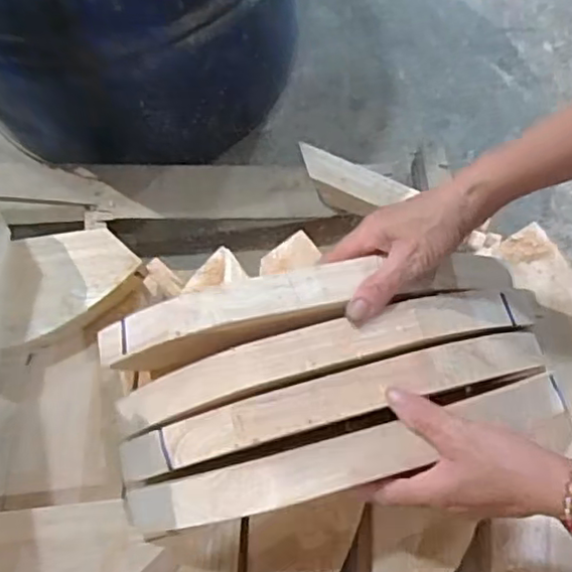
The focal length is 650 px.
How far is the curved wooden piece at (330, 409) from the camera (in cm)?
47.8
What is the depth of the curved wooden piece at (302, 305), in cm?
51.0
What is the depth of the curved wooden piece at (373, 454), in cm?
47.0
